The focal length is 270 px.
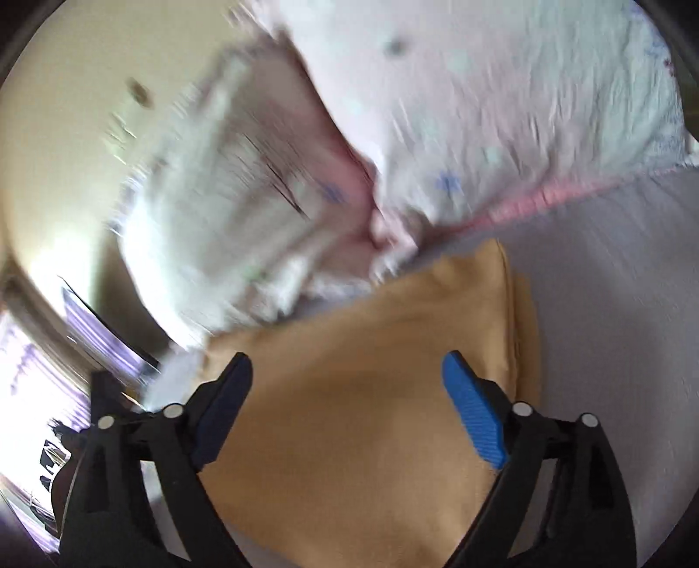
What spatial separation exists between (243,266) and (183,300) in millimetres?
143

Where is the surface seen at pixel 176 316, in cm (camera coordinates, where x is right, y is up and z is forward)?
(-29.1, -5.1, 38.8)

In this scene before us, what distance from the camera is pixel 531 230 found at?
0.208m

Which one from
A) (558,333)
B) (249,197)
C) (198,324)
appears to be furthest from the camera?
(198,324)

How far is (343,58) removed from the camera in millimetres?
172

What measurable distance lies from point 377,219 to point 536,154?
177mm

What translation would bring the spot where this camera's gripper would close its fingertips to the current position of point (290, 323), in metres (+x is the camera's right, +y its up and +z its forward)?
(-0.076, -0.010, 0.212)

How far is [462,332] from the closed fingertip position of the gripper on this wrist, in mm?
94

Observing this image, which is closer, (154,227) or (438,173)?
(438,173)

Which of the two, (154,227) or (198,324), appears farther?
(198,324)

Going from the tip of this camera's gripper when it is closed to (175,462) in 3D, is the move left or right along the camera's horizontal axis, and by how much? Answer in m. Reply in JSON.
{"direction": "left", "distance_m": 0.044}

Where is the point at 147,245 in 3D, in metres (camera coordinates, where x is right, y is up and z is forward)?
(-0.315, 0.065, 0.335)

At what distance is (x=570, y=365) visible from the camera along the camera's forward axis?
12.1cm

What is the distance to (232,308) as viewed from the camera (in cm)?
34.7

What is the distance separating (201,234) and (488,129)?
32.6 cm

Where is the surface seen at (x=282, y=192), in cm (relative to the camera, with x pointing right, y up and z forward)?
(-7.1, 10.2, 27.1)

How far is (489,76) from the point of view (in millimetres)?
134

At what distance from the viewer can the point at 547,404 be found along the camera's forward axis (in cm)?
11.8

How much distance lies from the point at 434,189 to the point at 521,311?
0.129m

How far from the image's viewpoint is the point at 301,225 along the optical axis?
0.938 feet

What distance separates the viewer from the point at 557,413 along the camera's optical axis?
11.0cm

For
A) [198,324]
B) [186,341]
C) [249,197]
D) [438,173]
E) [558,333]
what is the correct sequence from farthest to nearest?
[186,341] > [198,324] > [249,197] > [438,173] > [558,333]

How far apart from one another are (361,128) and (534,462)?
25.5 centimetres

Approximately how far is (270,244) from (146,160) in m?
0.258

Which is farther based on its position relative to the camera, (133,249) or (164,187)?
(133,249)

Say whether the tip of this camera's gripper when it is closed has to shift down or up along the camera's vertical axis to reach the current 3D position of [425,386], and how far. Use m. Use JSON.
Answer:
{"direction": "down", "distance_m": 0.032}

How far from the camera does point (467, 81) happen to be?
14.3 centimetres
